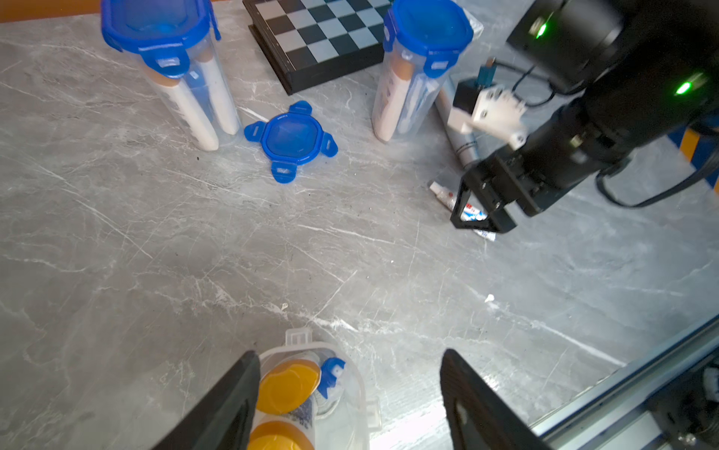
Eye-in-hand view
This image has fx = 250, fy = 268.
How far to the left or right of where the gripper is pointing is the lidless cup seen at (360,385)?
right 0.009 meters
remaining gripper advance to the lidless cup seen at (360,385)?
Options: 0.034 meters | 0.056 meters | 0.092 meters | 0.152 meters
0.092 meters
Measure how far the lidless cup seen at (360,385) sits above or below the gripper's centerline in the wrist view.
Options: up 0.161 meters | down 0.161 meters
down 0.161 meters
